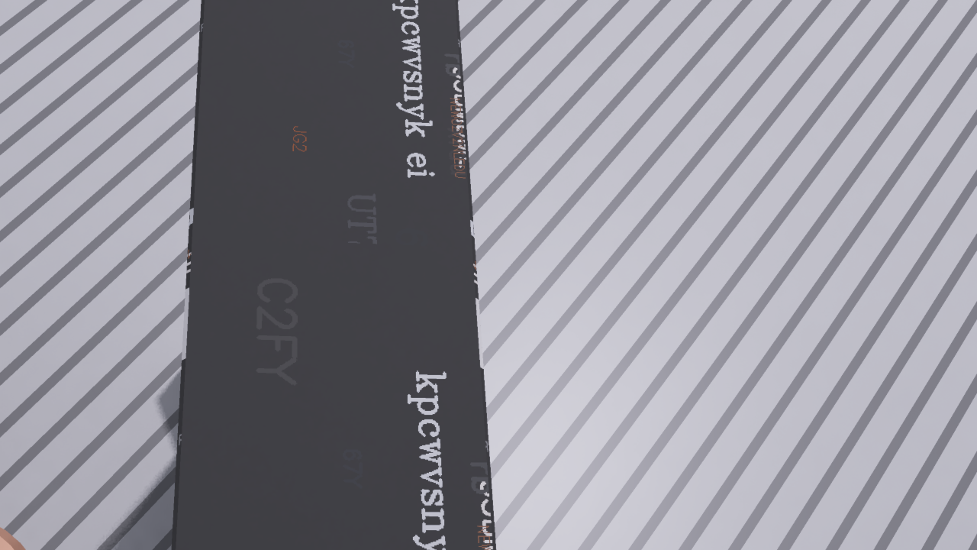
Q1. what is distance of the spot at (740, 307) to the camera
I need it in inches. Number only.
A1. 28.7

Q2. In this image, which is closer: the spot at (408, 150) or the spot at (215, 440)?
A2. spot at (215, 440)

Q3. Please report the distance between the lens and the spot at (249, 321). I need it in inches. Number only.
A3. 12.9

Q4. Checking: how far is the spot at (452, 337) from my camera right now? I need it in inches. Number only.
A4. 13.1

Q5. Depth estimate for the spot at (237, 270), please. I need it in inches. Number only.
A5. 13.1

